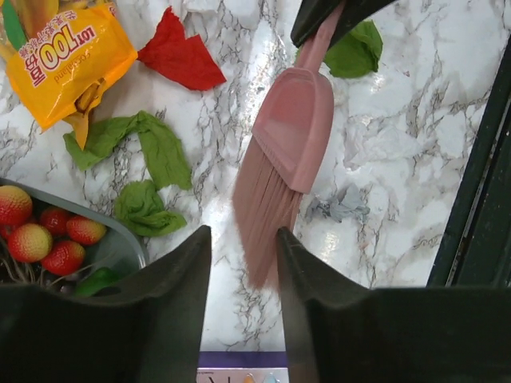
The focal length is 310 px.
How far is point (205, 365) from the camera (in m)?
0.345
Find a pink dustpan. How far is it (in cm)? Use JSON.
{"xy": [291, 128], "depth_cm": 16.3}
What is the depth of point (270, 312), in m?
0.382
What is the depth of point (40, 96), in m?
0.306
